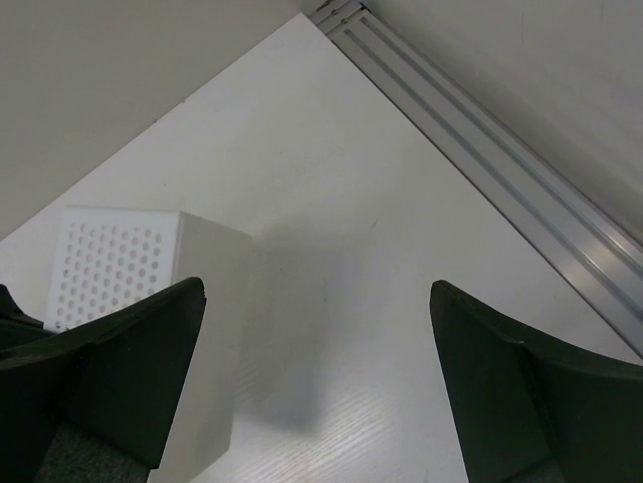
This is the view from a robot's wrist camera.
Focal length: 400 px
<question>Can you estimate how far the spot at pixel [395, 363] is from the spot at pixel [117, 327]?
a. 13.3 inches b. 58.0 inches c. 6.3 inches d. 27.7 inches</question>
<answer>a</answer>
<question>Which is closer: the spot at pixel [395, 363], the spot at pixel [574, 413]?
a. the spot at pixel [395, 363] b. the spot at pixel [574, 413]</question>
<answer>b</answer>
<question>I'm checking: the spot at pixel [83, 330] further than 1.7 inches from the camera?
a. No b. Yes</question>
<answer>b</answer>
